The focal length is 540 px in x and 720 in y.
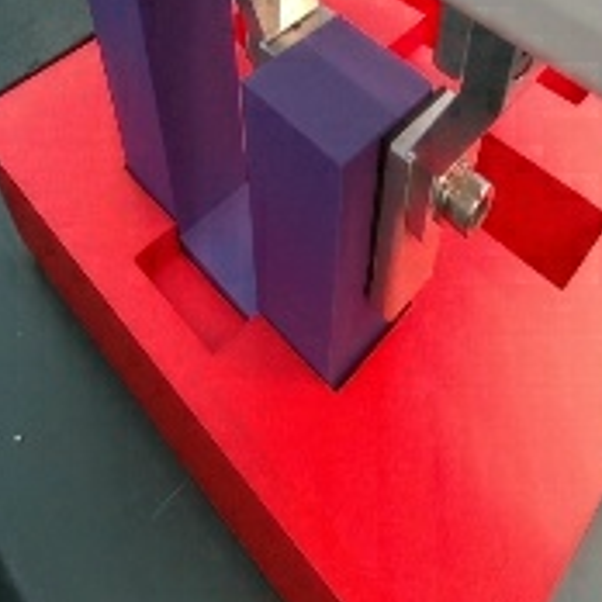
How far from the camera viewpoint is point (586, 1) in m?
0.06

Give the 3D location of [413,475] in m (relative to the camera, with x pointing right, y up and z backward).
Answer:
(0.028, -0.033, -0.133)

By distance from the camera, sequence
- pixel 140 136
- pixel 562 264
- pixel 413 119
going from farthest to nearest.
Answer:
pixel 562 264 → pixel 140 136 → pixel 413 119

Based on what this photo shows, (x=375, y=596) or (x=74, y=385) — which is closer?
(x=375, y=596)

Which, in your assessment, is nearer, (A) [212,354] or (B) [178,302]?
(A) [212,354]

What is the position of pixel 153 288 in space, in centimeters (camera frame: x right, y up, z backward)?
(-4.5, 0.3, -16.7)

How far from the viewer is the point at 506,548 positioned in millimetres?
123

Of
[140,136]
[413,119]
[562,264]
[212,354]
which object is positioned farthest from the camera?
[562,264]

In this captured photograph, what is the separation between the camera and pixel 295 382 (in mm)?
148

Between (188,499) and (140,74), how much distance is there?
0.10 metres

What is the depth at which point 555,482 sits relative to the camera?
0.13m

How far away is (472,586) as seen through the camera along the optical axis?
0.12 meters

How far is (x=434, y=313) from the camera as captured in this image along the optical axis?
159 millimetres

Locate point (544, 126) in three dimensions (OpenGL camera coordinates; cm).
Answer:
(9.0, 4.8, -20.1)

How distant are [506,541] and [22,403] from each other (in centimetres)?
17.9

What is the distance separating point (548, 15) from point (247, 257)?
0.12m

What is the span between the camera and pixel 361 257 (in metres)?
0.13

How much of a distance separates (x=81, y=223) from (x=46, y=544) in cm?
8.2

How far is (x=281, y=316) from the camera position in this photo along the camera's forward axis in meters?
0.15

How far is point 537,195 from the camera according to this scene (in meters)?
0.20

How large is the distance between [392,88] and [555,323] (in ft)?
0.25

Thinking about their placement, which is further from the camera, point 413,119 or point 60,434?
point 60,434
